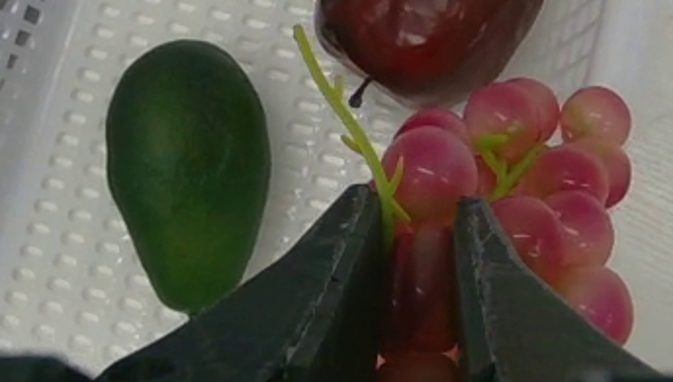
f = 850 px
I want to know how far point column 638, row 271 is from the camera. Use a full sentence. -> Point column 638, row 271 lies at roughly 31.8 cm from the camera.
I want to know how far point column 550, row 30 is from the camera. Use a full sentence. -> Point column 550, row 30 lies at roughly 28.6 cm from the camera.
I want to know how far point column 308, row 138 is from the camera. Use a full sentence. -> Point column 308, row 138 lies at roughly 34.3 cm from the camera.
I want to know how far point column 386, row 381 is from the camera. Use a full sentence. -> Point column 386, row 381 lies at roughly 13.1 cm from the camera.
